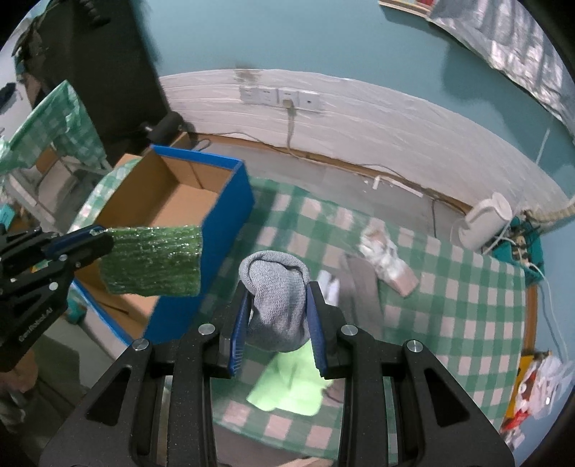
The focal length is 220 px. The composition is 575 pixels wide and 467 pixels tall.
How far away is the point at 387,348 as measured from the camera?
66 millimetres

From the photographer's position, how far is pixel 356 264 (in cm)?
27.0

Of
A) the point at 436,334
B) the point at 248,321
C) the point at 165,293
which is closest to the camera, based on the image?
the point at 248,321

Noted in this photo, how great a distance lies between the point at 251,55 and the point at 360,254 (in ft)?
2.562

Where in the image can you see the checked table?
(467, 323)

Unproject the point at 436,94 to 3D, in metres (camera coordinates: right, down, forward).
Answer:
(0.504, -0.443, 0.468)

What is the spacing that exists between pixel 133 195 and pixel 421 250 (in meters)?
0.557

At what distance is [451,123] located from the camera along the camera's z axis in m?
0.516

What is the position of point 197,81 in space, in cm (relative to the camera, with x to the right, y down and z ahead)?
(-37.2, -69.6, 79.7)

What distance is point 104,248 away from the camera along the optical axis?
138mm

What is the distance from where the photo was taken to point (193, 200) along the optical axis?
1.427ft

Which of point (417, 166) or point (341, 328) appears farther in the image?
point (417, 166)

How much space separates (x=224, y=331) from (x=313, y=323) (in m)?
0.037

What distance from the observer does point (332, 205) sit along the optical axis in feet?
1.233

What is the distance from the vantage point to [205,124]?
1038mm

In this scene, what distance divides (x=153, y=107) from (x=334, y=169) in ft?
3.227

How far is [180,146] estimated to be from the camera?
103.8cm
